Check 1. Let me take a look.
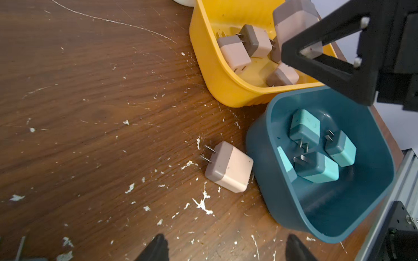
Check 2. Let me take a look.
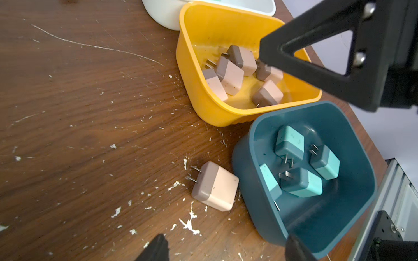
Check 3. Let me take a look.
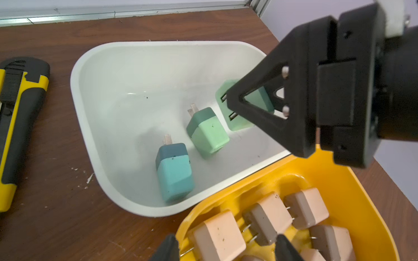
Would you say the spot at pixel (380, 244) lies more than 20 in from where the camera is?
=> No
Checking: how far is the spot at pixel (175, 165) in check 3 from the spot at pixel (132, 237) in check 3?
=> Roughly 2.9 in in a straight line.
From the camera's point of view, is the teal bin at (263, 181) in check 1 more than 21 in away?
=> No
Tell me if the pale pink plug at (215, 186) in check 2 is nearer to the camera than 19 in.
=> Yes
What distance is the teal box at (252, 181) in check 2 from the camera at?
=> Somewhere near 8.3 in.
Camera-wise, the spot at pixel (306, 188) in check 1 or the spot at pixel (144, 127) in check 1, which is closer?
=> The spot at pixel (144, 127) in check 1 is the nearer one.
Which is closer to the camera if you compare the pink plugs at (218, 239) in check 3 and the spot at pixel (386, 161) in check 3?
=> I'd say the pink plugs at (218, 239) in check 3.
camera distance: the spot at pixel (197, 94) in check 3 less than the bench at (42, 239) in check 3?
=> No
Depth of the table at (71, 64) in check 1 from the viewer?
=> 8.0 in.
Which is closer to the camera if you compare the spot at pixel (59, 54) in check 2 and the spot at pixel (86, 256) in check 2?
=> The spot at pixel (86, 256) in check 2 is in front.
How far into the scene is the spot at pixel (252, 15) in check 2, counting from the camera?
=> Roughly 11.9 in from the viewpoint.
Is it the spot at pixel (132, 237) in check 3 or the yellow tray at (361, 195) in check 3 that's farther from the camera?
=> It would be the yellow tray at (361, 195) in check 3.
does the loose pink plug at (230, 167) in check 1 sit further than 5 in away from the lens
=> Yes
